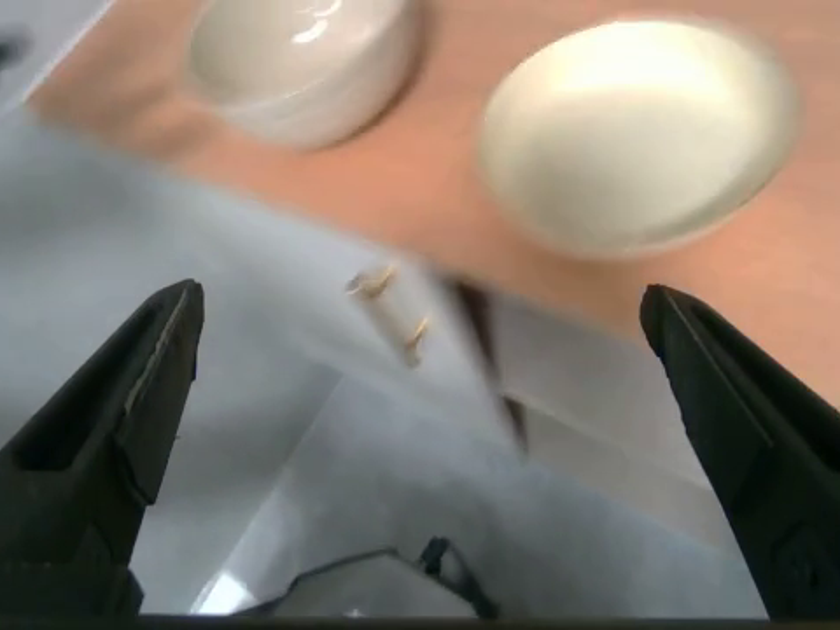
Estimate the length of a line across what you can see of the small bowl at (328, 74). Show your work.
Physical size: about 13.0 cm
Opposite edges: (189, 74), (406, 74)
Apparent size = 406 - 189 = 217 px
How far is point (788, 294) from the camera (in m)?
0.226
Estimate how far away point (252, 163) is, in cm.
35.7
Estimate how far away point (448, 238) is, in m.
0.286
